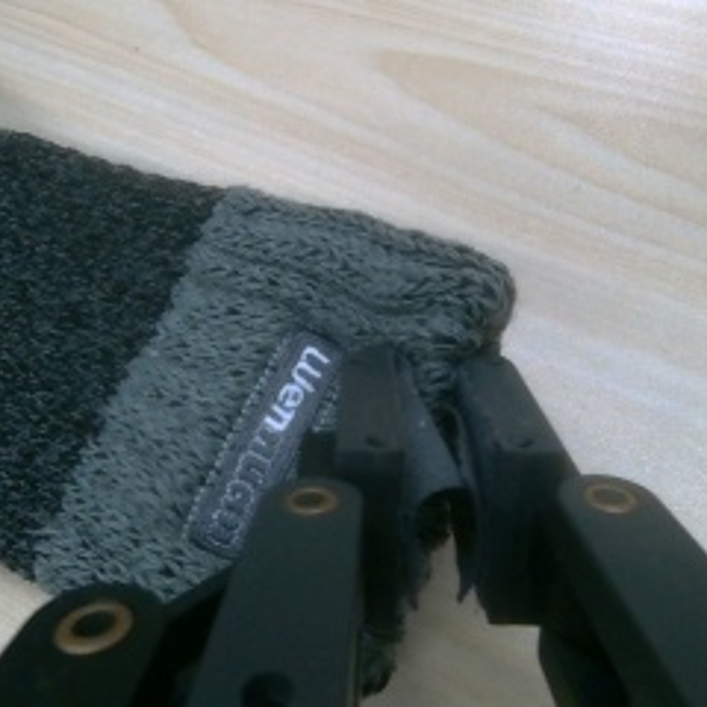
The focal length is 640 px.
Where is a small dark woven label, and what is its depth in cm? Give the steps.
Pixel: (263, 443)
Opposite edges: (209, 548), (321, 341)
Size in the image = sqrt((321 - 209)**2 + (548 - 341)**2) = 235 px
Real size ~ 3.7 cm
Depth = focal length * real size / size in the image = 640 * 3.7 / 235 = 10.1 cm
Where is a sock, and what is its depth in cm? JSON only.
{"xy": [7, 337], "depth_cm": 12.5}
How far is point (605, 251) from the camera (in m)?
0.136
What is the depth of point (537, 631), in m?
0.117
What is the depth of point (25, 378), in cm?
11.9
